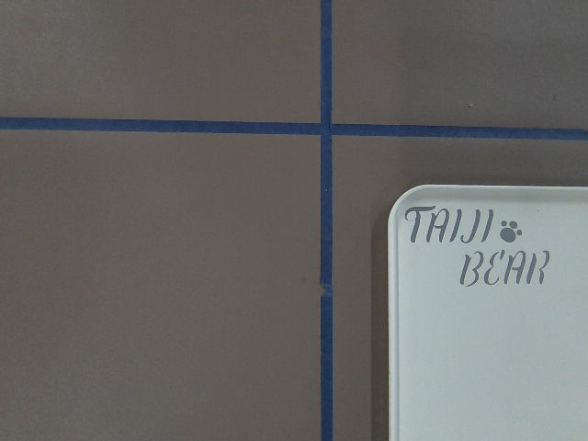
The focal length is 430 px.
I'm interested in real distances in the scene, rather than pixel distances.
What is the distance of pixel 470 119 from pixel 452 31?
0.079 m

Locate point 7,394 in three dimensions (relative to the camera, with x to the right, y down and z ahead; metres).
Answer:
(-0.228, 0.137, 0.338)

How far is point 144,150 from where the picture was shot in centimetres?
35.1

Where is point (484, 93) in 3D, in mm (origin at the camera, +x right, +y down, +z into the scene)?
(167, -114, 374)

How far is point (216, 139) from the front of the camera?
0.356 m

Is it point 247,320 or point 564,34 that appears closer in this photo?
point 247,320

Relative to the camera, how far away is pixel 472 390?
1.186ft

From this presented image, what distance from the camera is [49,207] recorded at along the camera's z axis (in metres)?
0.345

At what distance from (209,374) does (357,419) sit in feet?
0.424

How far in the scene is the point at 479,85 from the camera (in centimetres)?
37.4

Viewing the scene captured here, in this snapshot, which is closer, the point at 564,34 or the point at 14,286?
the point at 14,286

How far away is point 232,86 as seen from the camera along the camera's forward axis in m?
0.358

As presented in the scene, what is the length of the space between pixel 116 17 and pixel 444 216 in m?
0.321

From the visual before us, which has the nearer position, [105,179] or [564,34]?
[105,179]

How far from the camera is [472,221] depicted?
367 millimetres

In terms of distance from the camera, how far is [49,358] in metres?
0.341

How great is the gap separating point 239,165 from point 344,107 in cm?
10.2

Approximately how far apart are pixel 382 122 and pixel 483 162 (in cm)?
9.5

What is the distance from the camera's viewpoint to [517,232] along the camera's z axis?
0.370m

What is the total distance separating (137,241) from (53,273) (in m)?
0.071

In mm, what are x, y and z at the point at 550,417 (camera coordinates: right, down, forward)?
(221, 168, 366)
